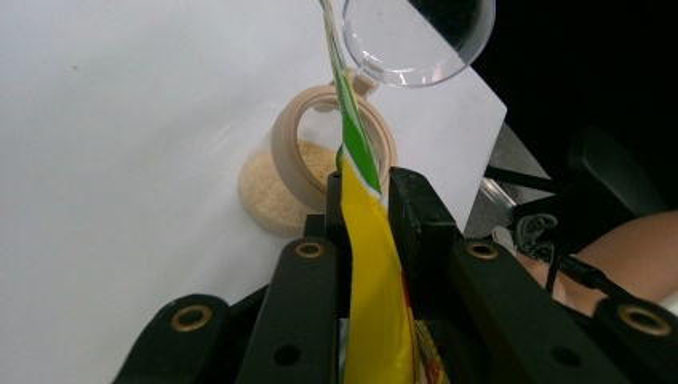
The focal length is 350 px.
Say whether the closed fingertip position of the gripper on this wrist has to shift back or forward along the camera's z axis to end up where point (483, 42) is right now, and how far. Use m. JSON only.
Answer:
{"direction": "forward", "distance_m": 0.078}

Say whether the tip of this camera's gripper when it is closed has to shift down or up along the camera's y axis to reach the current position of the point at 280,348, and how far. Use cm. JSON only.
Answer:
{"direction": "down", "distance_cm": 2.1}

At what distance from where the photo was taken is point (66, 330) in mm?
191

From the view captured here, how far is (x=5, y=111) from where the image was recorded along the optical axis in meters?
0.20

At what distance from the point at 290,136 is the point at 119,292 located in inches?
5.55

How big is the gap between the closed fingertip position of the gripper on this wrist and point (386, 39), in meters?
0.14

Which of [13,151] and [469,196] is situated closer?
[13,151]

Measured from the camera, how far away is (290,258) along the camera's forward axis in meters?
0.07

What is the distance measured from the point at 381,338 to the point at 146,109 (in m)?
0.24

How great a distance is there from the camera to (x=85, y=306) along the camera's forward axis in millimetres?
198

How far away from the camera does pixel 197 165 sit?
9.93 inches

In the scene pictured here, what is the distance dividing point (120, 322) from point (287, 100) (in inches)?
8.14

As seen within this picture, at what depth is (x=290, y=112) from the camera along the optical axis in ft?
0.64

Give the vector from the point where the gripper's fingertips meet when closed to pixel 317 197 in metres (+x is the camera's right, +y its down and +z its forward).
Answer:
(-0.022, 0.001, 0.080)

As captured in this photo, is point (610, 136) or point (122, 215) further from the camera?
point (610, 136)

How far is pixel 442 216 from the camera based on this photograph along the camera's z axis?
0.08 meters

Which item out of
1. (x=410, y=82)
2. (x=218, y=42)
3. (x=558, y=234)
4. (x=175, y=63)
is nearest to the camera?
(x=410, y=82)

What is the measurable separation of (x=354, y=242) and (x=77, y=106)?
232 mm

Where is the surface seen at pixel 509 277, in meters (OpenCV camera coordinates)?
(0.033, 0.016, 0.067)

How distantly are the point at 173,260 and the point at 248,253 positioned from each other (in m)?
0.05

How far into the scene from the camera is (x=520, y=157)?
1.59 metres

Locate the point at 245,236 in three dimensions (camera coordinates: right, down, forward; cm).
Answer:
(-6.9, 3.2, 25.6)

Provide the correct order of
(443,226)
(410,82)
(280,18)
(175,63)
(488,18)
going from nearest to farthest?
(443,226) < (488,18) < (410,82) < (175,63) < (280,18)

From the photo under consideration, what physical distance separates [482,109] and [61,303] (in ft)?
1.51

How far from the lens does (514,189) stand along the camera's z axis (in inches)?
60.80

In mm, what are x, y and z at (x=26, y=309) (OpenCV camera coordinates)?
(-168, 63, 186)
